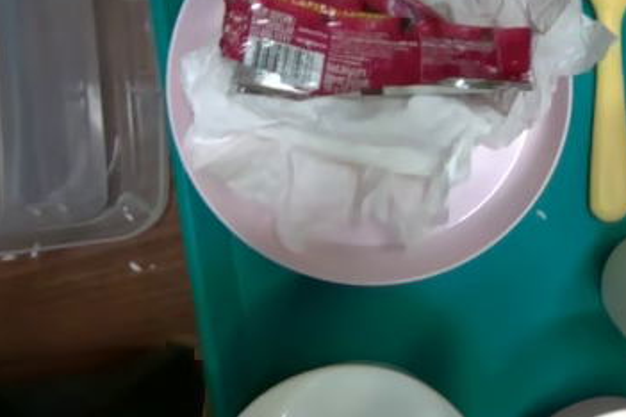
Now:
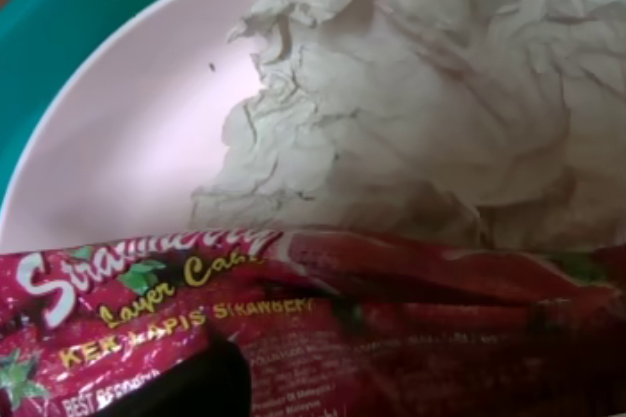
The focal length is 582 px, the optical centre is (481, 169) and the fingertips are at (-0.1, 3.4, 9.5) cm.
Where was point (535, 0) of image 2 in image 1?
out of view
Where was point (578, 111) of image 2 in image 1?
[506, 6]
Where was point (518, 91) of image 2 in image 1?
out of view
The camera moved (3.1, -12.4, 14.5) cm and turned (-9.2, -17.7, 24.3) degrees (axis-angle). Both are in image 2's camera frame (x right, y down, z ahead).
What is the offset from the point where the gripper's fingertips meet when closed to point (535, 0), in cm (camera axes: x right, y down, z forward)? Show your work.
In image 1: out of view, so can't triangulate
Depth ≈ 9.2 cm
Right of the camera = (x - centre x) * depth / focal length = (535 - 481) * 9.2 / 582 = 0.9 cm
Down from the camera = (y - centre y) * depth / focal length = (0 - 169) * 9.2 / 582 = -2.7 cm
Offset = (right, down, depth) - fingertips = (0.9, -2.7, 9.2) - (-0.1, 3.4, 9.5) = (1.0, -6.1, -0.3) cm
Between the fingers? no
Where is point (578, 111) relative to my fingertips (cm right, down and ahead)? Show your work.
In image 1: (506, 6)
Lens distortion: small
With the camera's turn undone = (506, 6) rotated by (9.2, 17.7, -24.3) degrees = (596, -144)
Disparity in y = -144 - 111 = -255 px
Pixels from centre = -144 - 169 = -313 px
Depth = (focal length * move down - pixels from centre * move ahead) / disparity = (582 * (-12.4) - (-313) * 14.5) / (-255) = (-7216.8 - (-4538.5)) / (-255) = -2678.3 / (-255) = 10.5 cm
Right of the camera = (x - centre x) * depth / focal length = (578 - 481) * 10.5 / 582 = 1.8 cm
Down from the camera = (y - centre y) * depth / focal length = (111 - 169) * 10.5 / 582 = -1.0 cm
Offset = (right, down, depth) - fingertips = (1.8, -1.0, 10.5) - (-0.1, 3.4, 9.5) = (1.9, -4.4, 1.0) cm
Between the fingers? no
